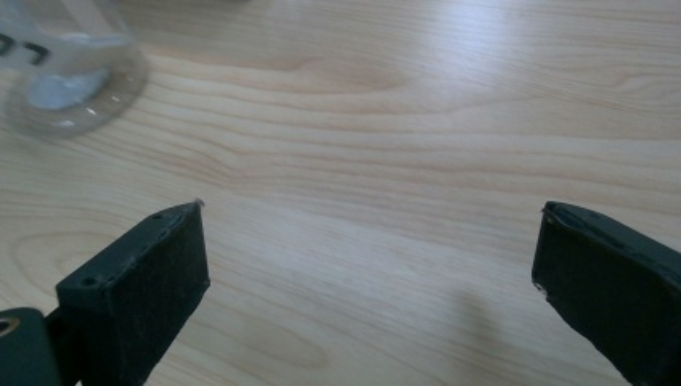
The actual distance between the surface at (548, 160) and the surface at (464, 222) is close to 4.8 cm.
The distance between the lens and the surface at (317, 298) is 12.0 cm.
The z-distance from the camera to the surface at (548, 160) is 14.3 cm.
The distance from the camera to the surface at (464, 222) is 13.1 cm.
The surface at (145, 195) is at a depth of 14.5 cm.
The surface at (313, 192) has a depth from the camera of 14.1 cm.
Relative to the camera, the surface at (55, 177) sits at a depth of 15.2 cm.
